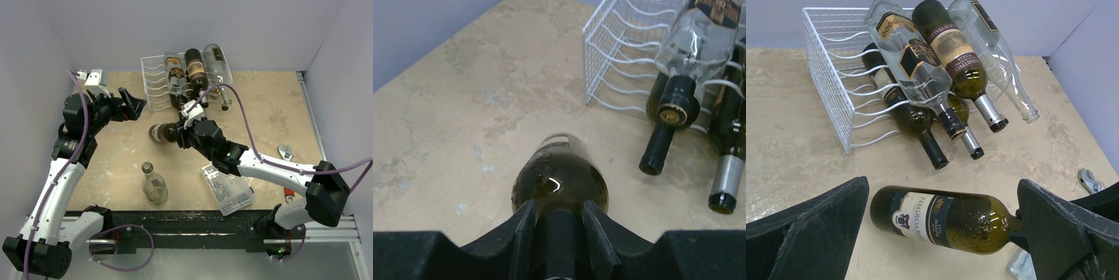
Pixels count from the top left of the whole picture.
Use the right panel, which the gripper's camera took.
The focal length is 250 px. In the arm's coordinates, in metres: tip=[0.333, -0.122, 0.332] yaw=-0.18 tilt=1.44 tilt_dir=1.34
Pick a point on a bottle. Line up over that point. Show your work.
Bottle: pixel (949, 220)
Where the gripper would land: (873, 261)
Error right in the image ≈ 0.064 m
Error up in the image ≈ 0.027 m
Image right, in the arm's axes = (cos(yaw), sin(yaw)) = (cos(-0.18), sin(-0.18)) = (0.984, -0.179)
Image up, in the arm's axes = (-sin(yaw), cos(yaw)) = (0.179, 0.984)
Move = error right · image right + error up · image up = 0.064 · (0.984, -0.179) + 0.027 · (0.179, 0.984) = (0.068, 0.015) m
Goal = tip + move = (0.333, -0.122) + (0.068, 0.015) = (0.401, -0.107) m
Length of the move = √(0.068² + 0.015²) = 0.070 m
Lined up to begin with (within 0.02 m)? 0.070 ≥ 0.02, so no
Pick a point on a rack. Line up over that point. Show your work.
Rack: pixel (830, 70)
Where the gripper would land: (873, 261)
Error right in the image ≈ -0.122 m
Error up in the image ≈ 0.232 m
Image right, in the arm's axes = (cos(yaw), sin(yaw)) = (cos(-0.18), sin(-0.18)) = (0.984, -0.179)
Image up, in the arm's axes = (-sin(yaw), cos(yaw)) = (0.179, 0.984)
Move = error right · image right + error up · image up = -0.122 · (0.984, -0.179) + 0.232 · (0.179, 0.984) = (-0.079, 0.250) m
Goal = tip + move = (0.333, -0.122) + (-0.079, 0.250) = (0.254, 0.128) m
Length of the move = √((-0.079)² + 0.250²) = 0.262 m
Lined up to begin with (within 0.02 m)? 0.262 ≥ 0.02, so no
